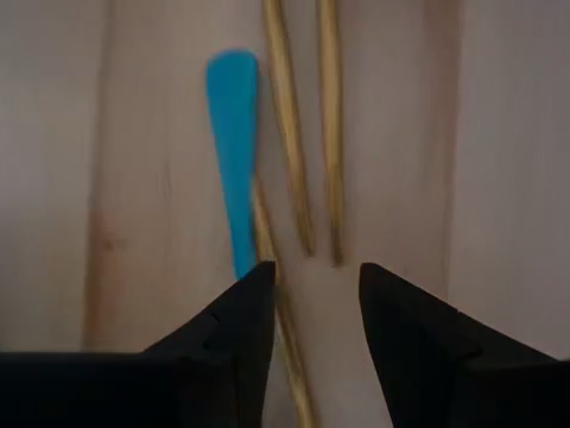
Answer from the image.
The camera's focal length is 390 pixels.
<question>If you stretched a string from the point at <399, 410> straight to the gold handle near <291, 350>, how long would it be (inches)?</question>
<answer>2.5 in.</answer>
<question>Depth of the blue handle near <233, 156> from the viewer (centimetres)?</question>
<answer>14.1 cm.</answer>
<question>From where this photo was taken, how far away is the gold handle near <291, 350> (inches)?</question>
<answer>5.5 in.</answer>
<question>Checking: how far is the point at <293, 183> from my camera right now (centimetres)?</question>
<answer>14.1 cm.</answer>
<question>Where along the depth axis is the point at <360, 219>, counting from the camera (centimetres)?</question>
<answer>13.9 cm.</answer>
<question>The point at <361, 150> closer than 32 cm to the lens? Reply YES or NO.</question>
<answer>YES.</answer>
